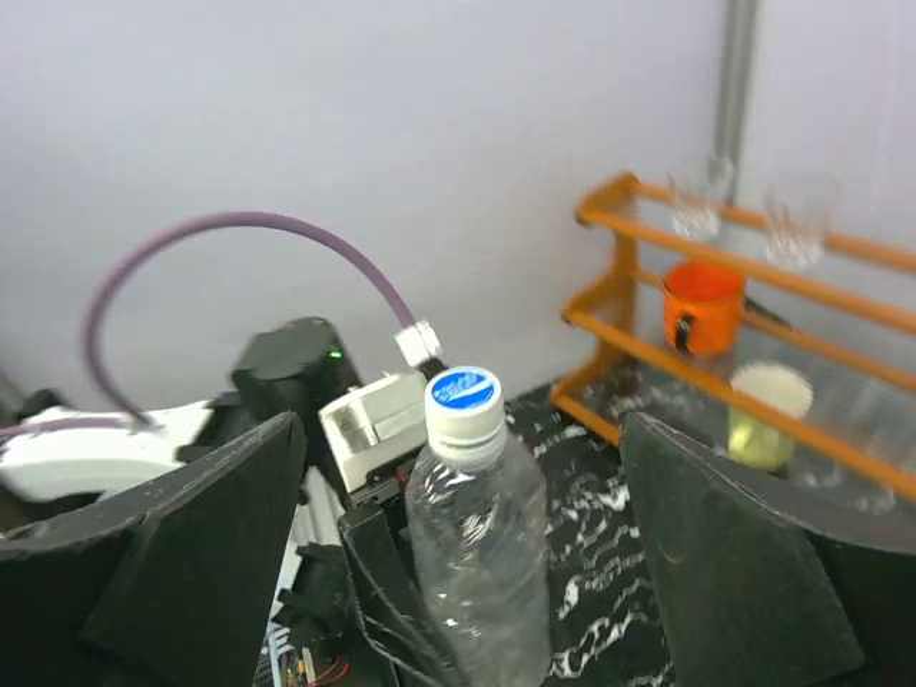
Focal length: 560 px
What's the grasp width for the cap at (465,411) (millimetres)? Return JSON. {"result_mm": 29}
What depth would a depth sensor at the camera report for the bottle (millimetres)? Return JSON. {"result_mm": 227}
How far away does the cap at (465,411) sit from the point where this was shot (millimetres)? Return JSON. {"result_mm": 202}
